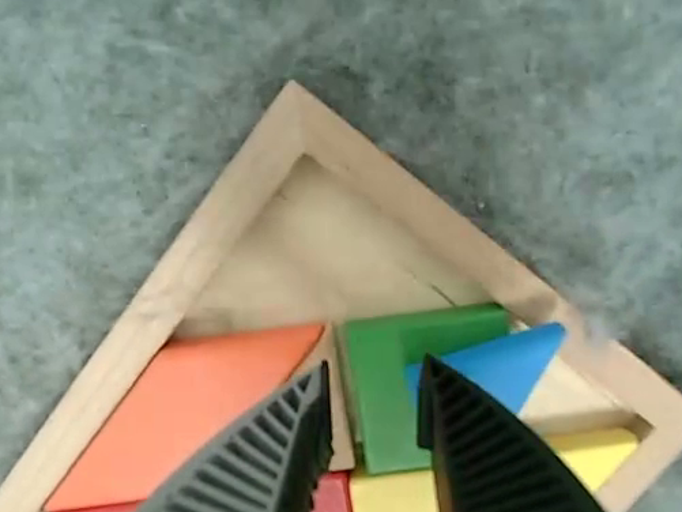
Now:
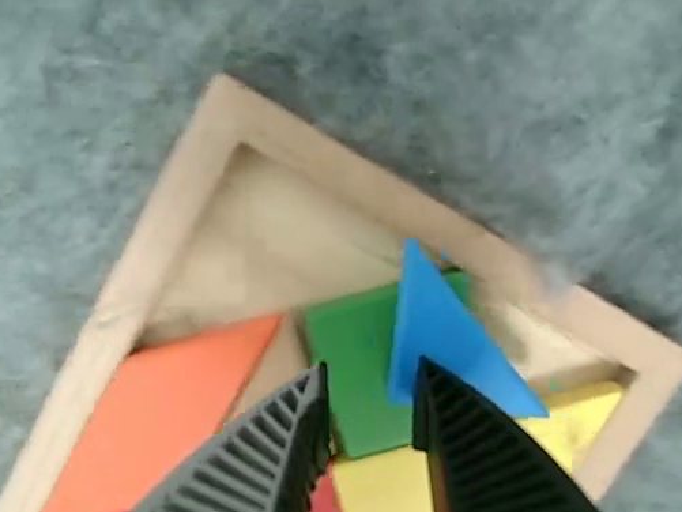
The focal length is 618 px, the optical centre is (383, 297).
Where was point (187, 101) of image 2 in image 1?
[251, 101]
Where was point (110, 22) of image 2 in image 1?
[185, 10]
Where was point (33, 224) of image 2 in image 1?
[77, 202]
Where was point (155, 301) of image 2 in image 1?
[196, 296]
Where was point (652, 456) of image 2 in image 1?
[651, 503]
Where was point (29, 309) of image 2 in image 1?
[61, 286]
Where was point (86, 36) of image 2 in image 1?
[157, 20]
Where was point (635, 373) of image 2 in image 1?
[650, 427]
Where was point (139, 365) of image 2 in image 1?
[171, 357]
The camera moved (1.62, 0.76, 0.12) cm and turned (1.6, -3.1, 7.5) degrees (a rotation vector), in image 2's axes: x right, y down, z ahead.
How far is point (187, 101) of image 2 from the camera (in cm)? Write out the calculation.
Match in image 1: (251, 101)
Lens distortion: small
Corrected for the turn = (251, 101) rotated by (-1.6, 3.1, -7.5) degrees = (264, 138)
Disparity in x = 264 - 187 = 77 px
Pixels from centre = 264 - 383 = -119 px
Depth = (focal length * move right - pixels from centre * move ahead) / disparity = (618 * 1.62 - (-119) * 0.12) / 77 = (1001.16 - (-14.28)) / 77 = 1015.44 / 77 = 13.2 cm
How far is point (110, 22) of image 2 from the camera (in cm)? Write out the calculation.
Match in image 1: (185, 10)
Lens distortion: small
Corrected for the turn = (185, 10) rotated by (-1.6, 3.1, -7.5) degrees = (190, 61)
Disparity in x = 190 - 110 = 80 px
Pixels from centre = 190 - 383 = -193 px
Depth = (focal length * move right - pixels from centre * move ahead) / disparity = (618 * 1.62 - (-193) * 0.12) / 80 = (1001.16 - (-23.16)) / 80 = 1024.32 / 80 = 12.8 cm
